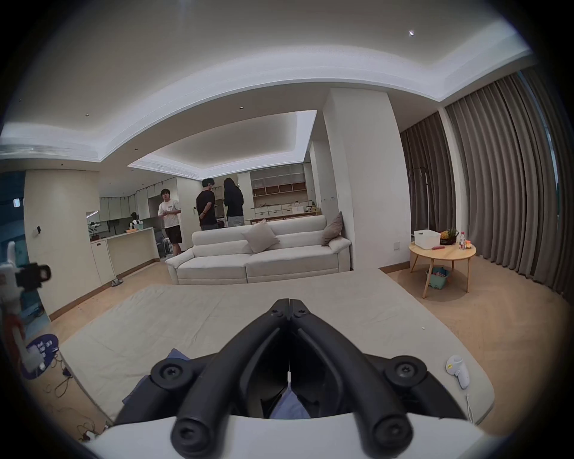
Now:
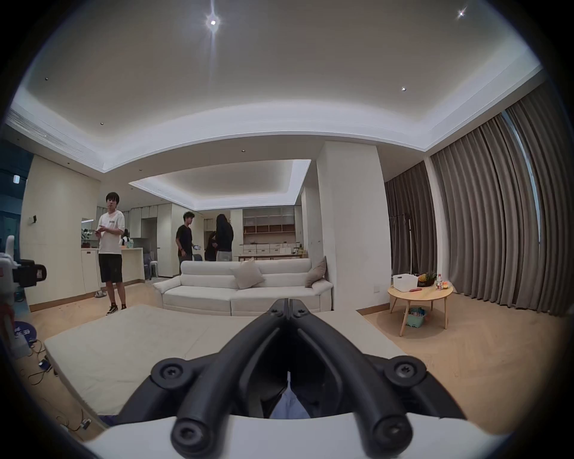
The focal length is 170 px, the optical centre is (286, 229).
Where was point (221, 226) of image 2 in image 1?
[230, 192]
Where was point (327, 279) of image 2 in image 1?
[345, 236]
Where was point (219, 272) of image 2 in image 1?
[231, 238]
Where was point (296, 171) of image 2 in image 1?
[302, 126]
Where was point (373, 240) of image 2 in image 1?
[391, 193]
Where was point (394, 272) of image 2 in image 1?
[413, 228]
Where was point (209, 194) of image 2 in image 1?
[213, 162]
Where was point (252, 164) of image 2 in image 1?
[253, 123]
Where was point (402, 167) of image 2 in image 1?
[416, 117]
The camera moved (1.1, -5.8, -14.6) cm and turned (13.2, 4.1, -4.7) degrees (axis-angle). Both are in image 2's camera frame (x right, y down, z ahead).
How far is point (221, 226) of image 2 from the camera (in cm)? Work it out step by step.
In image 1: (230, 192)
Lens distortion: small
Corrected for the turn = (230, 192) rotated by (-13.2, -4.1, 4.7) degrees = (219, 226)
Parallax in x = 219 - 221 = -2 px, too small to triangulate
Depth ≈ 321.0 cm
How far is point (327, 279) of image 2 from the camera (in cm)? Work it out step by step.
In image 1: (345, 236)
Lens distortion: small
Corrected for the turn = (345, 236) rotated by (-13.2, -4.1, 4.7) degrees = (331, 280)
Parallax in x = 331 - 327 = 4 px, too small to triangulate
Depth ≈ 230.1 cm
